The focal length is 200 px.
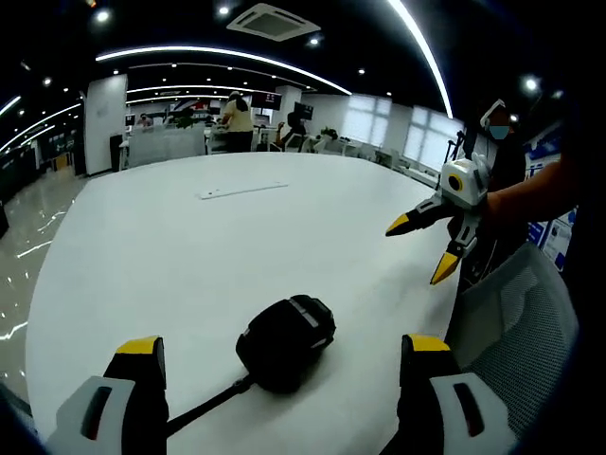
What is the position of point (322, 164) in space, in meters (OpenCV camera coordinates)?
(0.163, -0.440, 1.087)

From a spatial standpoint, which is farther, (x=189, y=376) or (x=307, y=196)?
(x=307, y=196)

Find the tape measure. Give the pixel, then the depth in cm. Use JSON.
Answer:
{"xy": [285, 341], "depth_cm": 13.1}

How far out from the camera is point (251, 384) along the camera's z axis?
15.7 cm

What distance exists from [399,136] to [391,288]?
6.265 metres

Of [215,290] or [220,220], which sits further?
[220,220]

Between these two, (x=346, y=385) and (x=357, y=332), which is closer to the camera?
(x=346, y=385)

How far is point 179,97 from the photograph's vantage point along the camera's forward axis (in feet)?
14.708

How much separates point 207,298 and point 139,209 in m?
0.354

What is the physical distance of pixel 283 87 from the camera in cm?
562.9

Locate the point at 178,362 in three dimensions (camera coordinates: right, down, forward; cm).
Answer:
(-12.0, 12.6, 15.6)

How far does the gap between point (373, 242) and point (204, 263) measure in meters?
0.343

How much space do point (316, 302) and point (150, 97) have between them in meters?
7.615

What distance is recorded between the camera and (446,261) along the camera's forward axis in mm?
207

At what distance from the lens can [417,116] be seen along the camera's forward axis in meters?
4.186

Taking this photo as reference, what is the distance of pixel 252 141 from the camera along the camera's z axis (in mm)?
3152

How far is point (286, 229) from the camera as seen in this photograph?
0.408 m

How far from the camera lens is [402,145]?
4.823 m
